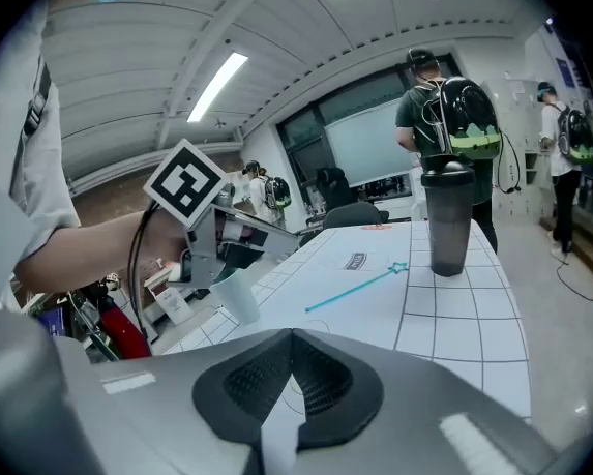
- Distance of the star stick from the lens?
- About 0.31 metres.
